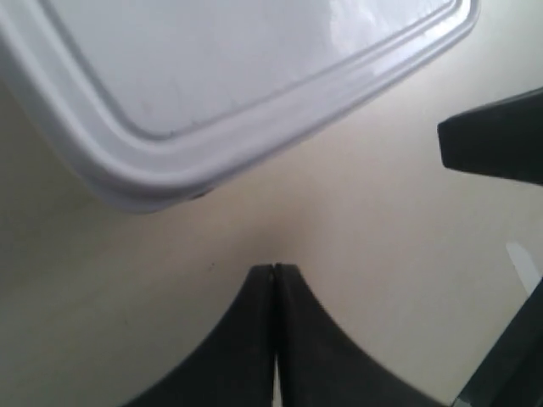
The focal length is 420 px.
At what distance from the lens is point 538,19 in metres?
0.328

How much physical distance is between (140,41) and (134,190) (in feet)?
0.120

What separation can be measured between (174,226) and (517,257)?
0.786 ft

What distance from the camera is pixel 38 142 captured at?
0.147 meters

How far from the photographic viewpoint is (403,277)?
23.0cm

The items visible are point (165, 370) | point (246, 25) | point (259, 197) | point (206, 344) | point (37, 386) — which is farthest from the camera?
point (259, 197)

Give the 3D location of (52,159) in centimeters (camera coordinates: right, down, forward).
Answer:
(-7.7, -0.9, 14.9)

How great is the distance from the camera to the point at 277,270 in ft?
0.362

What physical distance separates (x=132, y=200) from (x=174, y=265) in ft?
0.241

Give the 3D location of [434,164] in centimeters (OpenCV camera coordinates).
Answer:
(9.9, -1.2, 25.2)

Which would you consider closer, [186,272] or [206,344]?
[206,344]

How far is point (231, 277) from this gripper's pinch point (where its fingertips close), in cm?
6.3

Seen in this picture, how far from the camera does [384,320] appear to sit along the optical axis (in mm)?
221

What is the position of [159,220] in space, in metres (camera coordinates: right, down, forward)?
(-0.044, 0.014, 0.166)

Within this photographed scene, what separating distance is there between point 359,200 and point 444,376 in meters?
0.115

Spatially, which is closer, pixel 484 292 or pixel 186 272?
pixel 186 272

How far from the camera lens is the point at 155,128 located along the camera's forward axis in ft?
0.336

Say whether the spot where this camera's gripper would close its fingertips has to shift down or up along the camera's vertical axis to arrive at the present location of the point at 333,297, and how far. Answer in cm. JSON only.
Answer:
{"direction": "down", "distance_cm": 2.3}

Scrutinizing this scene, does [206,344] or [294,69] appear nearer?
[206,344]

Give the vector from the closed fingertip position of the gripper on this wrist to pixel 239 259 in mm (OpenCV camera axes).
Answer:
(-15, 1, 62)

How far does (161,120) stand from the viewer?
103mm

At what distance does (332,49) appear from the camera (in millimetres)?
136

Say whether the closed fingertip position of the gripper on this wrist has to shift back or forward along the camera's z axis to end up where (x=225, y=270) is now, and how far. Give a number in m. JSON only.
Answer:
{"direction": "forward", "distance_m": 0.058}

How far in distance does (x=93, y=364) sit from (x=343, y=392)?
0.393 feet

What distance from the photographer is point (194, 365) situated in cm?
6.9

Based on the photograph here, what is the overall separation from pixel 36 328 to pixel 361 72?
139mm

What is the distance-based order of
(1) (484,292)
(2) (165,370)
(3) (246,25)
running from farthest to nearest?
(1) (484,292)
(2) (165,370)
(3) (246,25)
